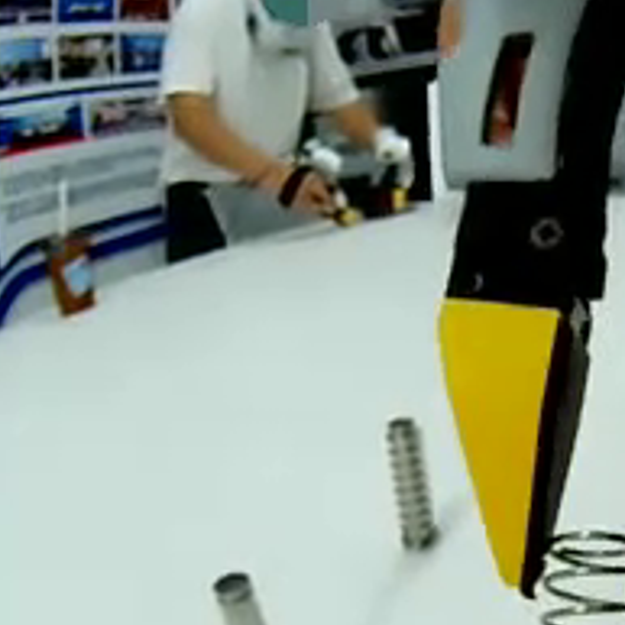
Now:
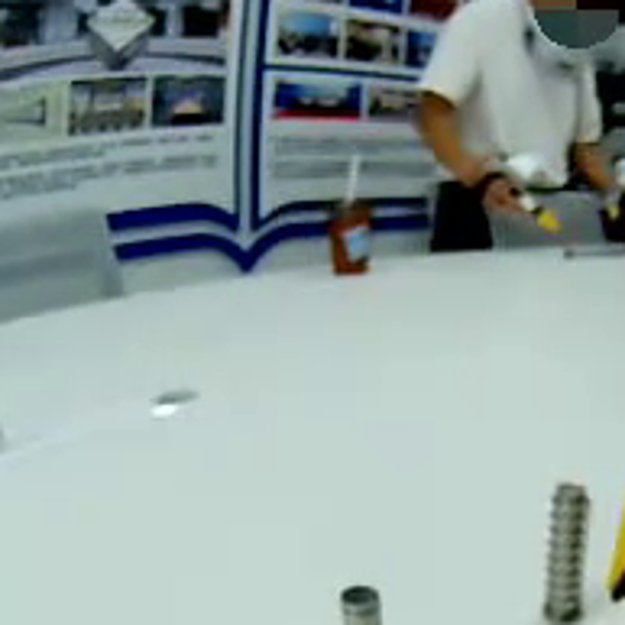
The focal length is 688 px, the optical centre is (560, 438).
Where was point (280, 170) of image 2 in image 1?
[12, 212]
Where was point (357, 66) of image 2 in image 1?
[73, 84]
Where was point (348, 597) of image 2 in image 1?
out of view
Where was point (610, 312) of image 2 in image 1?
[340, 289]
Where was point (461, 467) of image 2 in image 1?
[168, 529]
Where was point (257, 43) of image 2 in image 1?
out of view
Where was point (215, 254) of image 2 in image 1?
out of view
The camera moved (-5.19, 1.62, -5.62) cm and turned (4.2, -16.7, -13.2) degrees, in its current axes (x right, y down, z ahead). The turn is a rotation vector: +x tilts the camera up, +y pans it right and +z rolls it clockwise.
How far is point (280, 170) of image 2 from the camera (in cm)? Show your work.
Match in image 1: (12, 212)
Lens distortion: too large to triangulate
Depth by eye ≈ 215.3 cm
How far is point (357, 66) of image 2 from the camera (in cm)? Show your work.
Match in image 1: (73, 84)
Lens distortion: too large to triangulate
Depth by eye ≈ 222.3 cm
